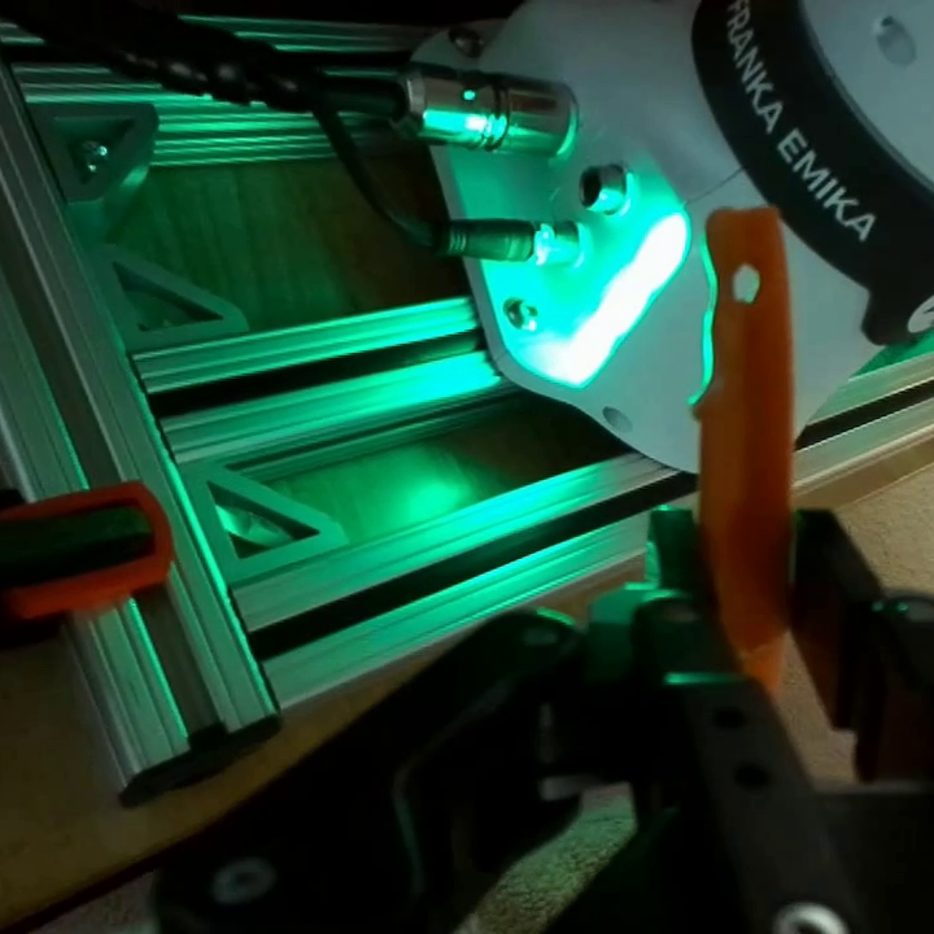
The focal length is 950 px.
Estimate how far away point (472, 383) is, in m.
0.34
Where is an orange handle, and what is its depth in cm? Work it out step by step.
Position in the image: (745, 406)
Edge pixels: (699, 448), (793, 448)
Apparent span = 793 - 699 = 94 px
Actual span ≈ 1.5 cm
Distance = focal length × actual span / apparent span = 950 × 1.5 / 94 = 15.2 cm
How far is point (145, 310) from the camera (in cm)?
29.6
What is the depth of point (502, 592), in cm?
30.5
